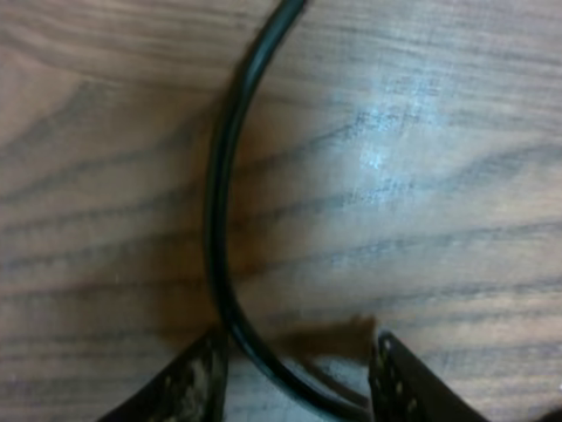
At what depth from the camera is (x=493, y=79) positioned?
9.3cm

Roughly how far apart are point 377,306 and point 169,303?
5.4 cm

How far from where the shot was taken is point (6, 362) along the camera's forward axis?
10.2 centimetres

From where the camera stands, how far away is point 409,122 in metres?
0.09

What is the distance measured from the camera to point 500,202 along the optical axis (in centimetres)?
9.6

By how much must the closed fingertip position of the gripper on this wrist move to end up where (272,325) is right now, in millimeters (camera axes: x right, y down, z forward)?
(-7, -4, 5)

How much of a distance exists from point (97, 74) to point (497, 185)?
0.340 feet

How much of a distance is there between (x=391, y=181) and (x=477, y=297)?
40 mm

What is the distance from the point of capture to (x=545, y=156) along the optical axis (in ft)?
0.31

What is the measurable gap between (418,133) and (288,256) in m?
0.05

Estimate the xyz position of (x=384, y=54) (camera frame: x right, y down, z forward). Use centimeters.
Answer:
(2.6, -3.9, 9.2)

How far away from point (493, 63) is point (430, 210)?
0.04 metres

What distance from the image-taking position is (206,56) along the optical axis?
0.305 ft

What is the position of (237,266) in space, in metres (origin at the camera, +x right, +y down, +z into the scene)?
(-0.011, 0.014, 0.099)

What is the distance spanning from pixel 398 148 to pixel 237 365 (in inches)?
2.77

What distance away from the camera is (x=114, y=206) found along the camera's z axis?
97 millimetres

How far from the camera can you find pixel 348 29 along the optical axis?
92 mm

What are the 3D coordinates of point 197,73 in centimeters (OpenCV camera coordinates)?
(-2.0, -3.3, 9.3)

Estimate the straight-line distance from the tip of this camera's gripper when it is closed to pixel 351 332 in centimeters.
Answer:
1.5

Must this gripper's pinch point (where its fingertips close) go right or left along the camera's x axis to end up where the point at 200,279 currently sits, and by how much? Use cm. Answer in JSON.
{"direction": "left", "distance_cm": 2.5}

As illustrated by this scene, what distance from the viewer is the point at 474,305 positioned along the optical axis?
9.9 centimetres
